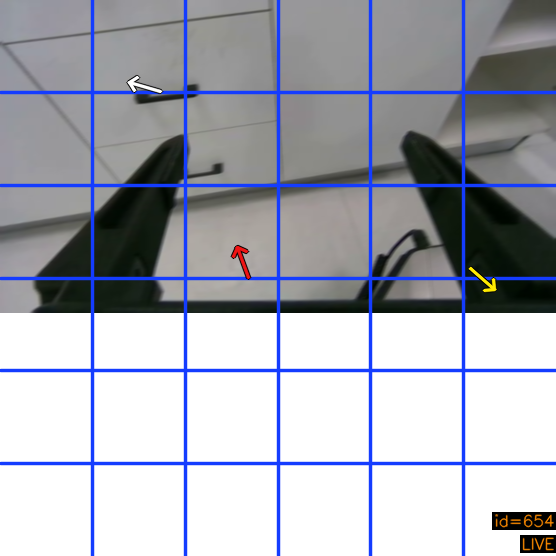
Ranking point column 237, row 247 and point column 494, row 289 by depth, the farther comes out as point column 237, row 247.
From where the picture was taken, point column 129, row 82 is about 47 cm away.
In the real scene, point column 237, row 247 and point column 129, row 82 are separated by 47 cm, point to point.
